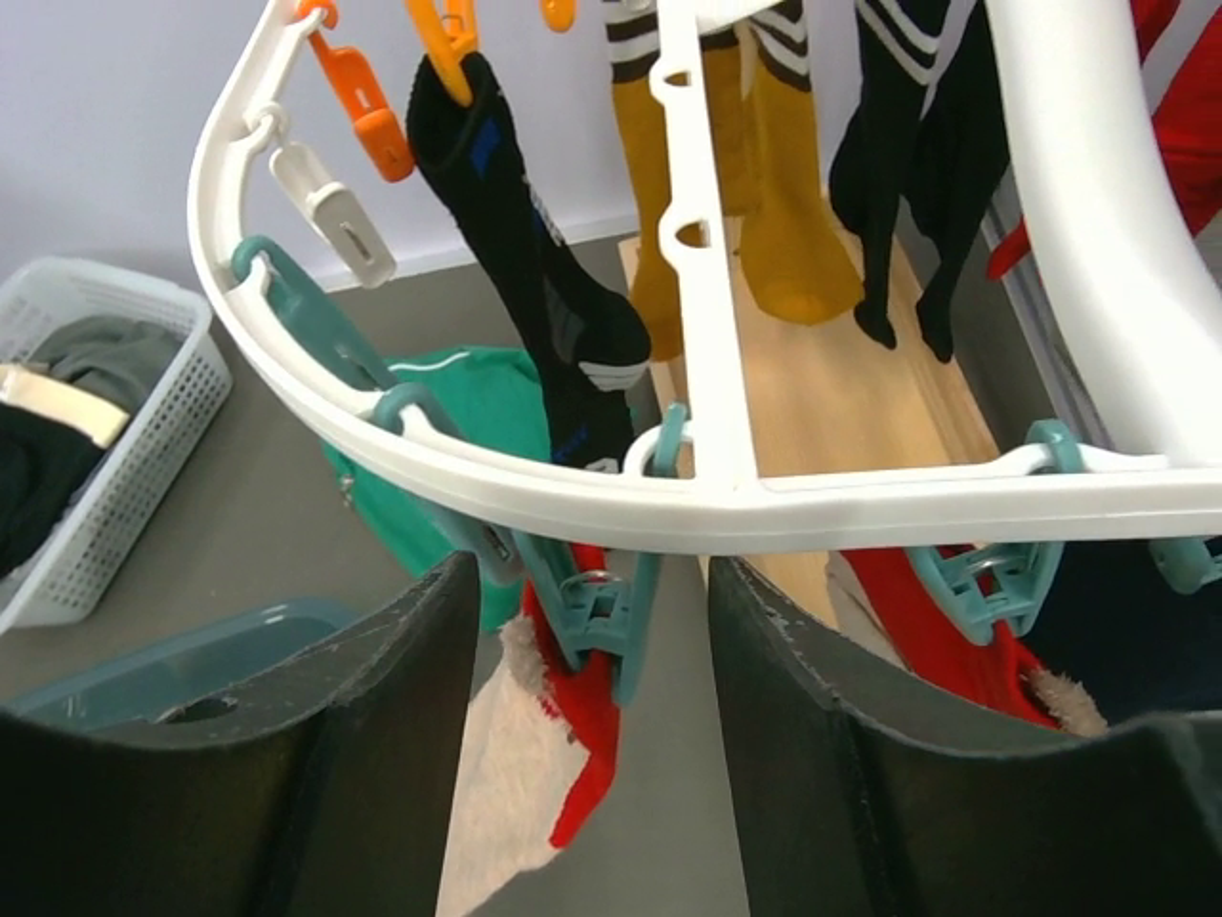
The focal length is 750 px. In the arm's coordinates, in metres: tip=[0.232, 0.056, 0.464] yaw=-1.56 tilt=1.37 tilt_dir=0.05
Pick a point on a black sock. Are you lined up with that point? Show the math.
Black sock: at (533, 285)
Going straight down, the gripper lands at: (592, 566)
Offset right in the image ≈ -0.064 m
Offset up in the image ≈ 0.216 m
Image right, in the arm's axes = (cos(yaw), sin(yaw)) = (cos(-1.56), sin(-1.56)) = (0.011, -1.000)
Image up, in the arm's axes = (-sin(yaw), cos(yaw)) = (1.000, 0.011)
Move = offset right × image right + offset up × image up = -0.064 × (0.011, -1.000) + 0.216 × (1.000, 0.011) = (0.215, 0.066) m
Target = tip + move = (0.232, 0.056) + (0.215, 0.066) = (0.447, 0.122) m
Distance to move = √(0.215² + 0.066²) = 0.225 m
Lined up (within 0.02 m)? 0.225 ≥ 0.02, so no
